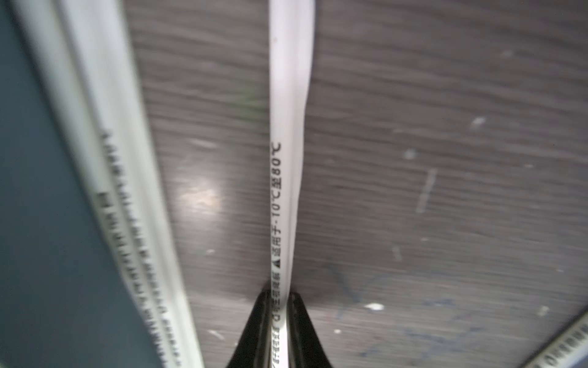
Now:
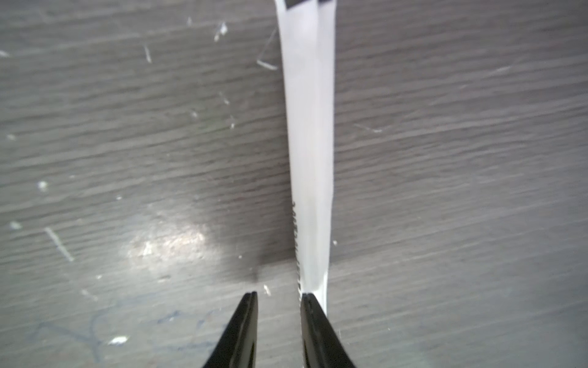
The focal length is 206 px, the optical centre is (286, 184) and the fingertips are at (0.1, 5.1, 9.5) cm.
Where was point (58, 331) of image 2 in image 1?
[334, 276]
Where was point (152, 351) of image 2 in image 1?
[390, 328]
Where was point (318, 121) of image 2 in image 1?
out of view
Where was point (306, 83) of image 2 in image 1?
out of view
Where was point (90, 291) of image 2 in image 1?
[401, 250]
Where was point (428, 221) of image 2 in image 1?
out of view
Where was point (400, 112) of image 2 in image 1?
out of view
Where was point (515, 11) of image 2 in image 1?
out of view
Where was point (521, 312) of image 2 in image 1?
out of view
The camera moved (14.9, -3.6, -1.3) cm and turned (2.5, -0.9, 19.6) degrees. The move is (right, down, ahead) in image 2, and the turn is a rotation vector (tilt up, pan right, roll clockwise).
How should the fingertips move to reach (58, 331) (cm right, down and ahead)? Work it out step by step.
Same point in image 1: (334, 276)
Lens distortion: small
Without the rotation = (334, 276) rotated by (-2.5, 0.9, -19.6) degrees = (369, 265)
Parallax in x = 369 - 58 = 311 px
Pixels from centre = 369 - 286 = 83 px
Depth = (focal length * move right - pixels from centre * move ahead) / parallax = (206 * 14.9 - 83 * (-1.3)) / 311 = (3069.4 - (-107.9)) / 311 = 3177.3 / 311 = 10.2 cm
Right of the camera ≈ -11.3 cm
Down from the camera ≈ 6.8 cm
From the fingertips = (right, down, depth) - fingertips = (-11.3, 6.8, 10.2) - (0.1, 5.1, 9.5) = (-11.4, 1.7, 0.7) cm
Is that point where the fingertips would close? no
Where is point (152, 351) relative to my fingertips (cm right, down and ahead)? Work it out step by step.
Same point in image 1: (390, 328)
Lens distortion: small
Without the rotation = (390, 328) rotated by (-2.5, 0.9, -19.6) degrees = (443, 297)
Parallax in x = 443 - 152 = 291 px
Pixels from centre = 443 - 286 = 157 px
Depth = (focal length * move right - pixels from centre * move ahead) / parallax = (206 * 14.9 - 157 * (-1.3)) / 291 = (3069.4 - (-204.1)) / 291 = 3273.5 / 291 = 11.2 cm
Right of the camera ≈ -7.3 cm
Down from the camera ≈ 8.5 cm
From the fingertips = (right, down, depth) - fingertips = (-7.3, 8.5, 11.2) - (0.1, 5.1, 9.5) = (-7.4, 3.4, 1.7) cm
Is that point where the fingertips would close? no
